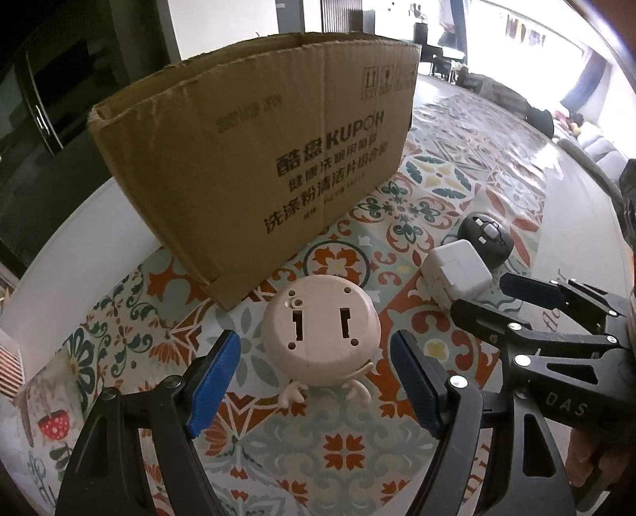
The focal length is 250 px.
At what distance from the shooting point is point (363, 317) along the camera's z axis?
0.133m

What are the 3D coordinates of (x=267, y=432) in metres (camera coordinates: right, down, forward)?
(-0.030, 0.104, 0.128)

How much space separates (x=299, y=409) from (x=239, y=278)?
0.311 ft

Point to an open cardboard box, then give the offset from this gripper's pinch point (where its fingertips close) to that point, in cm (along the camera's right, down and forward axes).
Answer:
(258, 159), offset (-2.7, -8.9, -2.1)

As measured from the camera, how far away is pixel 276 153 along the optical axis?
4.50 inches

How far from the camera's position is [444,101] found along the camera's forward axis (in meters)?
0.413

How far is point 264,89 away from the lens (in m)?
0.082

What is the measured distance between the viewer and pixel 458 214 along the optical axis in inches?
8.46

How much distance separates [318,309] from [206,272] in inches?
2.65

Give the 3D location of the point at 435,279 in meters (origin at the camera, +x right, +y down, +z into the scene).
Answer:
(0.086, 0.007, 0.159)

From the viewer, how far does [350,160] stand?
16.6 centimetres

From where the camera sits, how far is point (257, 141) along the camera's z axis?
10.1 centimetres

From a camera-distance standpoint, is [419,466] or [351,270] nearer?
[419,466]

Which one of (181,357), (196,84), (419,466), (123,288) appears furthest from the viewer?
(123,288)

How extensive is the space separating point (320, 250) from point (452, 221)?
135 millimetres

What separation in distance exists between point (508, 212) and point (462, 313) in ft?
0.646

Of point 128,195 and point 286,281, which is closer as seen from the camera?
point 128,195

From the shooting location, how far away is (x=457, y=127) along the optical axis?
0.330 m
